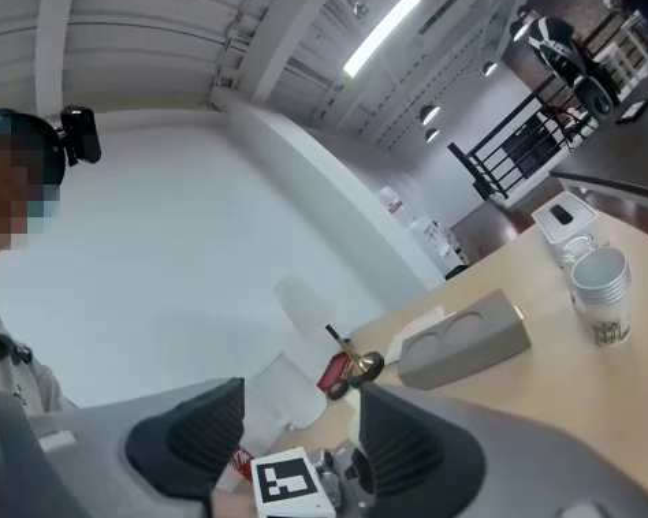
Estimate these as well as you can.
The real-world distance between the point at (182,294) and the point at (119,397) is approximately 38.2 cm.
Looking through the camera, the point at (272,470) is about 13.7 cm away.
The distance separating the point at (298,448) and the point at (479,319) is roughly 35.5 cm.
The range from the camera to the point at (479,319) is 32.0 cm.
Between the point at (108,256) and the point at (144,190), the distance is 38.1 cm.
